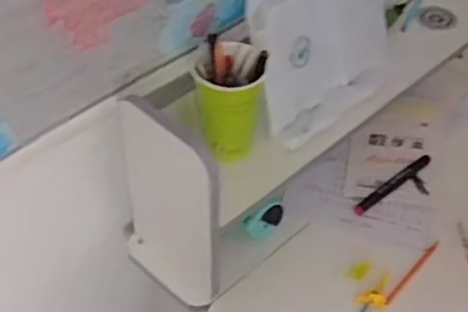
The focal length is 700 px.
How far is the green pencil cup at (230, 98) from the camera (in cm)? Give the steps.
Edges: (241, 41), (219, 159)
True size: about 13.9 cm
Size in the image = sqrt((241 - 219)^2 + (159 - 41)^2) = 120 px
Depth = focal length * true size / size in the image = 700 * 13.9 / 120 = 81.1 cm
